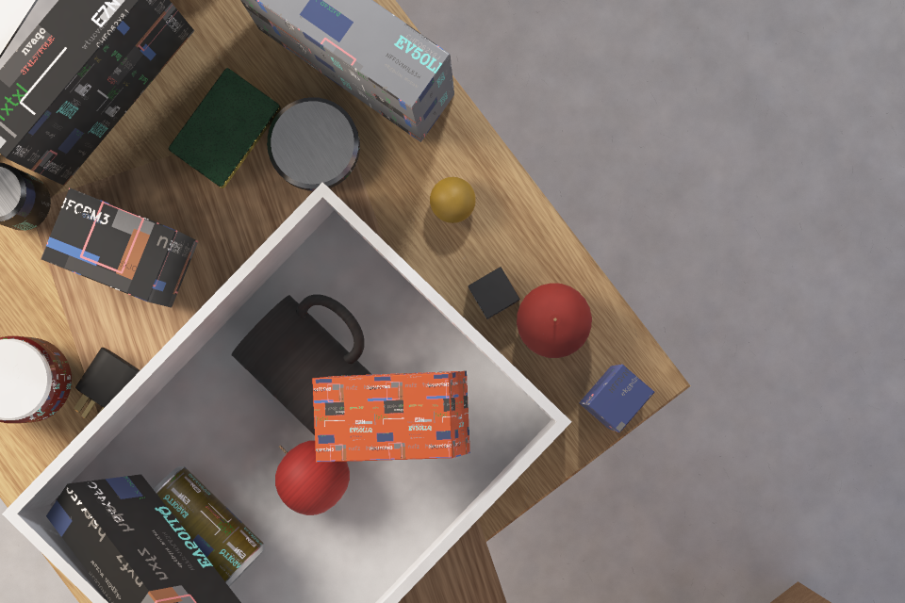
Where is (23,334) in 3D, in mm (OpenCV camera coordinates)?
(-402, 30, 2355)

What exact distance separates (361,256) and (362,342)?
108 millimetres

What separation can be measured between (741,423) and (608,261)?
263 millimetres

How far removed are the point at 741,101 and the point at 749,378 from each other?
0.349 m

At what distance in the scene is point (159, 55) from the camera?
2304 mm

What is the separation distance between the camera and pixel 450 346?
92.36 inches

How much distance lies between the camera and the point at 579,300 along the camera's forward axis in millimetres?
2298

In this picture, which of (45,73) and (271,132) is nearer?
(45,73)

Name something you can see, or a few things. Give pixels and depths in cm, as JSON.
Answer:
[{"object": "sponge", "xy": [224, 128], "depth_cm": 233.2}]

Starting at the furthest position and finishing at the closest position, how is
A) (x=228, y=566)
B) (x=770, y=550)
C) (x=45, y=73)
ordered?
(x=770, y=550), (x=228, y=566), (x=45, y=73)

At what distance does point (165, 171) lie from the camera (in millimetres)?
2358

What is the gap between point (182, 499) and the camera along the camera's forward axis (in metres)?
2.275

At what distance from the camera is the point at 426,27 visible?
3.179m

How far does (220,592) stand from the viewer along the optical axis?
2.199m

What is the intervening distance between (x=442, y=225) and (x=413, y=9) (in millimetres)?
880

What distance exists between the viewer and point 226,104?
2.333m

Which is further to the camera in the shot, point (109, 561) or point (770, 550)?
point (770, 550)

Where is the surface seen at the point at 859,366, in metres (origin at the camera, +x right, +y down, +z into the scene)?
(0.511, 0.082, 3.158)
